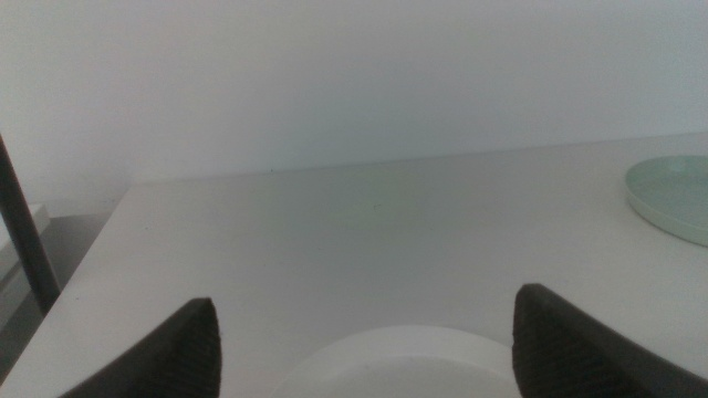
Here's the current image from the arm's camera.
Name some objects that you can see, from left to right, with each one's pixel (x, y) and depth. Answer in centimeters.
black pole: [18, 219]; 40.3 cm
white plate: [410, 362]; 34.5 cm
light green plate: [669, 192]; 55.2 cm

